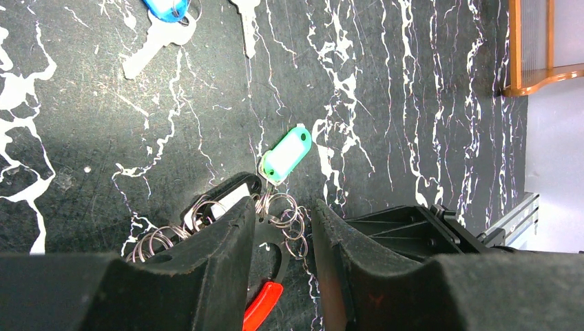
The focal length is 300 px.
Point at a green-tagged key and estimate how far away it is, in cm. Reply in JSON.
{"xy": [280, 158], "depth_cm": 21.9}
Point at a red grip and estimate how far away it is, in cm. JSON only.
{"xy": [262, 306], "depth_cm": 22.0}
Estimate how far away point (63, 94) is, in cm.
14.3
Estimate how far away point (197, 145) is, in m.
0.185
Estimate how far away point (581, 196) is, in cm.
56.8
